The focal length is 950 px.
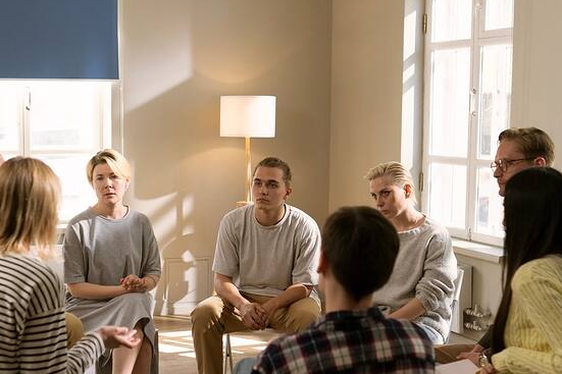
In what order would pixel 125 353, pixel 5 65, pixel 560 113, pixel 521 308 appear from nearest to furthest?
pixel 521 308 < pixel 125 353 < pixel 560 113 < pixel 5 65

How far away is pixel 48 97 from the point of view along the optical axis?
278 inches

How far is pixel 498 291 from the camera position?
5.89 m

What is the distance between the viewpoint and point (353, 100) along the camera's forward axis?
7.46m

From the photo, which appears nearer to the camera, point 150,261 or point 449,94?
point 150,261

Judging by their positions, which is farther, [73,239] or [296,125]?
[296,125]

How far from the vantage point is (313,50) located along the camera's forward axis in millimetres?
7695

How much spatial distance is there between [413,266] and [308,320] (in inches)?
26.7

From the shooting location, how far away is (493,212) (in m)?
6.21

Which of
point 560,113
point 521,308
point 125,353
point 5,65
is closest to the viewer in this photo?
point 521,308

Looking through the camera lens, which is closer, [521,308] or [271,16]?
[521,308]

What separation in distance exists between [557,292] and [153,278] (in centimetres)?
236

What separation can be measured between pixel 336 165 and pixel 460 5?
1742 millimetres

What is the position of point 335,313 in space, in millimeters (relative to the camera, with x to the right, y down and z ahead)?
(132, 310, 2340)

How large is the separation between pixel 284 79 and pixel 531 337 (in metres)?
4.96

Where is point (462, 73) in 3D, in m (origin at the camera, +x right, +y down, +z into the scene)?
(1.21, -0.76, 6.52)

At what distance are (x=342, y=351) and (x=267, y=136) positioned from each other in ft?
15.9

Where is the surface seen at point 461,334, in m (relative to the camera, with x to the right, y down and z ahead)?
(1.16, 0.96, 6.22)

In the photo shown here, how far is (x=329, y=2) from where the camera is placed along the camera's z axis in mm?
7734

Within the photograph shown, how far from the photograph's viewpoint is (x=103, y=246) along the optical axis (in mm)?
4562

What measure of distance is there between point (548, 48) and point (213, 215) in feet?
9.68

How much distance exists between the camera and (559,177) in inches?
115

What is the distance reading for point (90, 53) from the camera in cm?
692
